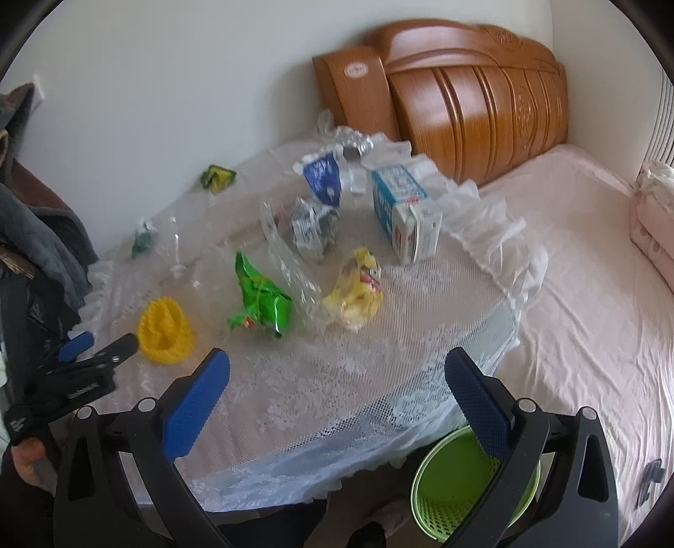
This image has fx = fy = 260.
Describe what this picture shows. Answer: A gripper with blue pads faces a lace-covered table scattered with empty wrappers, plastic bags and a carton, with a bed beside it and a green basket on the floor.
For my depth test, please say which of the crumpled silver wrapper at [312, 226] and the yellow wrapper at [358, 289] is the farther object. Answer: the crumpled silver wrapper
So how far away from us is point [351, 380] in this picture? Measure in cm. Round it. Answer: about 22cm
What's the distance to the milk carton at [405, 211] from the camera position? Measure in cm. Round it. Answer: about 24cm
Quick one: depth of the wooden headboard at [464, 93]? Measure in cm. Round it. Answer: about 52cm
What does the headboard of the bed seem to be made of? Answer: It seems to be made of polished brown wood.
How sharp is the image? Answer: Somewhat soft and slightly blurry
